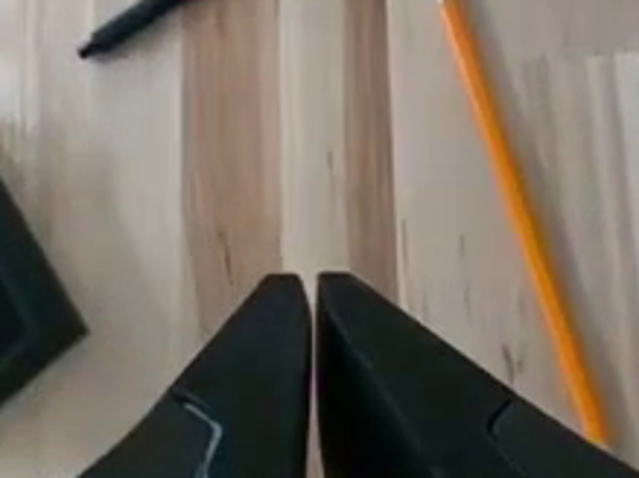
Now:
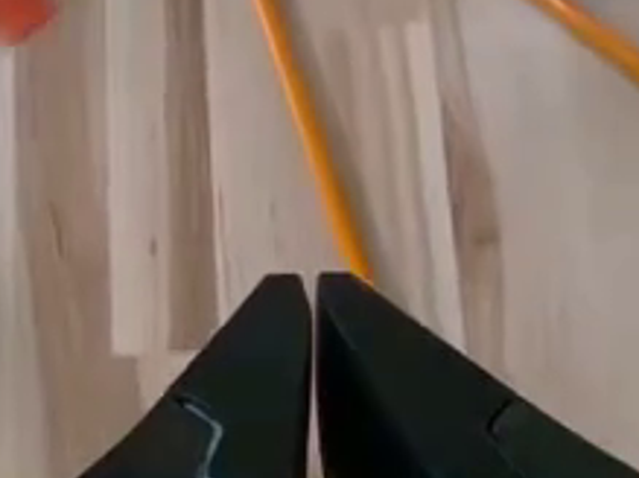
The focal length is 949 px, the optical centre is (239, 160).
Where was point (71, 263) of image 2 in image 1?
[241, 292]
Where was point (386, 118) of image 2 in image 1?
[592, 155]
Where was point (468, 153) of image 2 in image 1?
out of view
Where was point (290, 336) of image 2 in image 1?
on the gripper
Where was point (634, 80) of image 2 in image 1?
out of view
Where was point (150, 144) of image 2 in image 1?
[327, 170]
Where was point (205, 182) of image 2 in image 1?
[387, 214]
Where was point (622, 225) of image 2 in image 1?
out of view
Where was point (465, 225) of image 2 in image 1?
out of view
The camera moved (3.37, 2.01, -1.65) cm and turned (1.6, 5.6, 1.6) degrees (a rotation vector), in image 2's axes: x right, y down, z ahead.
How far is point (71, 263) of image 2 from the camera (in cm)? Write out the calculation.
In image 1: (241, 292)
Lens distortion: small
With the camera's turn undone = (241, 292) rotated by (-1.6, -5.6, -1.6) degrees = (152, 321)
Parallax in x = 152 − 71 = 81 px
Pixels from centre = 152 − 239 = -87 px
Depth = (focal length × move right − pixels from centre × move ahead) / parallax = (949 × 3.37 − (-87) × (-1.65)) / 81 = (3198.13 − 143.55) / 81 = 3054.58 / 81 = 37.7 cm
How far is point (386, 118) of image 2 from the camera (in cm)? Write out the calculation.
In image 1: (592, 155)
Lens distortion: small
With the camera's turn undone = (592, 155) rotated by (-1.6, -5.6, -1.6) degrees = (490, 173)
Parallax in x = 490 − 386 = 104 px
Pixels from centre = 490 − 239 = 251 px
Depth = (focal length × move right − pixels from centre × move ahead) / parallax = (949 × 3.37 − 251 × (-1.65)) / 104 = (3198.13 − (-414.15)) / 104 = 3612.28 / 104 = 34.7 cm
